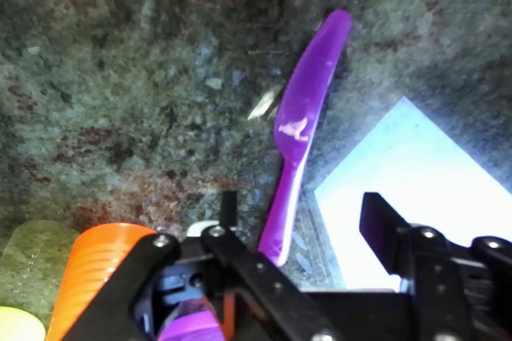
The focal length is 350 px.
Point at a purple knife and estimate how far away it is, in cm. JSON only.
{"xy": [297, 142], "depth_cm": 19.3}
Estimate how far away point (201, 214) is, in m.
0.23
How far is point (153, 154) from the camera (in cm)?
20.2
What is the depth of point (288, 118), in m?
0.19
